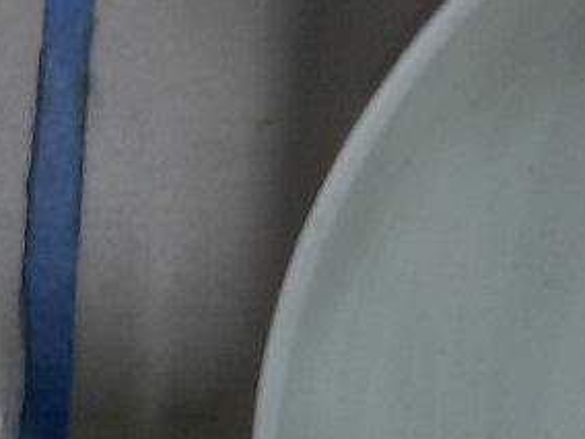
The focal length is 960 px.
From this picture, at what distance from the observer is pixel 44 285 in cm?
16.2

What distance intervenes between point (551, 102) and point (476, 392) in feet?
0.166

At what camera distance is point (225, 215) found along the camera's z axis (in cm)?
16.3

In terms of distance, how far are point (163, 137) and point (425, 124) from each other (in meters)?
0.043

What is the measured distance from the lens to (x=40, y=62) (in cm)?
15.7

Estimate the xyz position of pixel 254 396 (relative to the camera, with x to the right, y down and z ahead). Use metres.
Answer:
(-0.007, 0.031, 0.169)

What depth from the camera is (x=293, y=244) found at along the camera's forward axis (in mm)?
165

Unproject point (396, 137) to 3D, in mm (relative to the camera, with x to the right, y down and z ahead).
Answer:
(16, -12, 149)

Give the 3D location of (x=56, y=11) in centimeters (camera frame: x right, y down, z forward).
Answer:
(-3.8, -3.3, 15.6)

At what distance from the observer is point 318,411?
0.509 feet

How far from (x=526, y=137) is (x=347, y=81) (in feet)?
0.101

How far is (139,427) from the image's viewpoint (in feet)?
0.551

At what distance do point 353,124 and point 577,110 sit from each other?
0.120 ft

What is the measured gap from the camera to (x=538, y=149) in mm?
161

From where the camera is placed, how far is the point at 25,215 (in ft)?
0.526

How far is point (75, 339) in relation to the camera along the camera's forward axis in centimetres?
16.5

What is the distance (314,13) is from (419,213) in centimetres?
3.7
